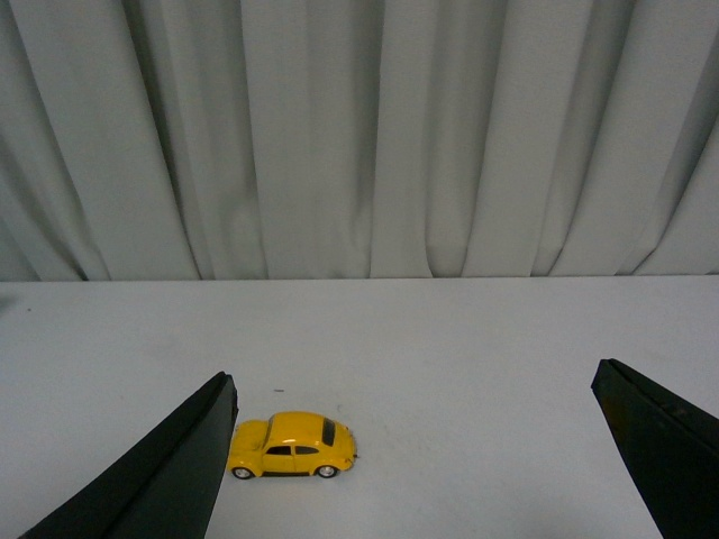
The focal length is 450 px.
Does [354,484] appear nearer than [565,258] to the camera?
Yes

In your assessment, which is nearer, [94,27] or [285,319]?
[94,27]

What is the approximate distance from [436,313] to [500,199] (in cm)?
15.9

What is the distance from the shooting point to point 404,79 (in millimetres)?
427

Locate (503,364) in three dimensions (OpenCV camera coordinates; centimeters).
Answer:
(15.6, 9.7, 48.4)

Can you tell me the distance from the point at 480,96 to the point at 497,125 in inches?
1.41

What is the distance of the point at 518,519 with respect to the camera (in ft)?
1.10

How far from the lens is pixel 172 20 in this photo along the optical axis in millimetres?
408

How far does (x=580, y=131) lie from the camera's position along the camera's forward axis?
1.570 ft

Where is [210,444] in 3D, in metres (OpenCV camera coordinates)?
(-0.029, 0.033, 0.087)

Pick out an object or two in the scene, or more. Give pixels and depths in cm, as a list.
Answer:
- car (293, 446): 31.4 cm

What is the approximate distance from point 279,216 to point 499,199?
255mm

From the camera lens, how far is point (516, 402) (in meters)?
0.44

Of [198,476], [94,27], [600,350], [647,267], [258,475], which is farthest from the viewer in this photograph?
[647,267]

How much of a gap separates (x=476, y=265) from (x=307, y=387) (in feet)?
0.88

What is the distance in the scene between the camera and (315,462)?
1.064 ft

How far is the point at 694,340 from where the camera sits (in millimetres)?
514

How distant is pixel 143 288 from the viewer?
0.62 m
